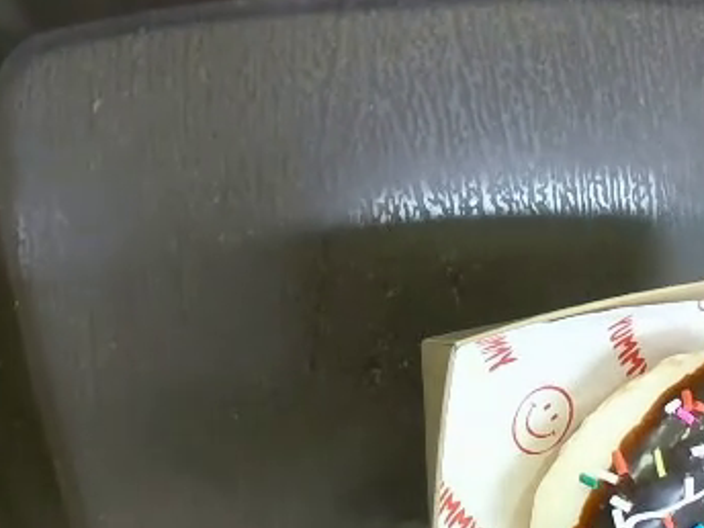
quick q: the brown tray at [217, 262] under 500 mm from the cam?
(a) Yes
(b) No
(a) Yes
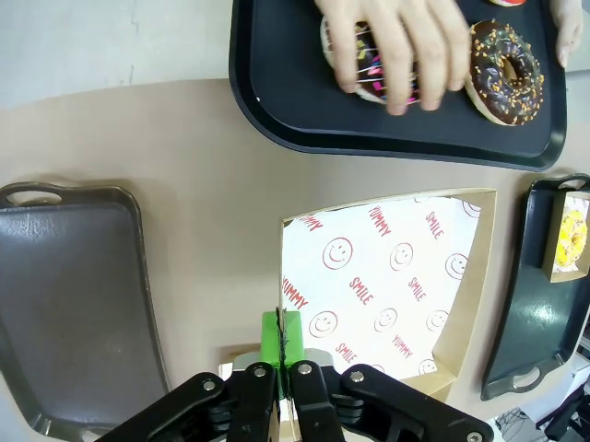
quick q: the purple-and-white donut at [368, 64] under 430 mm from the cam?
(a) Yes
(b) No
(a) Yes
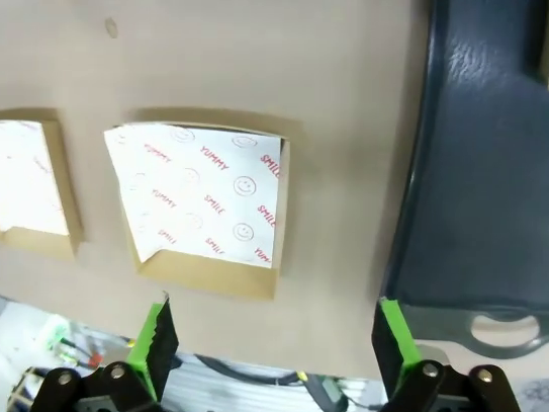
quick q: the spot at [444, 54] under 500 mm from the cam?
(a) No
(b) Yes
(b) Yes
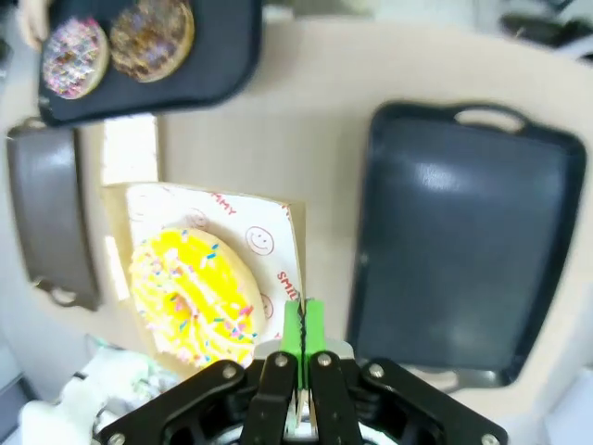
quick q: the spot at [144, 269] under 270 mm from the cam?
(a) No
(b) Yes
(b) Yes
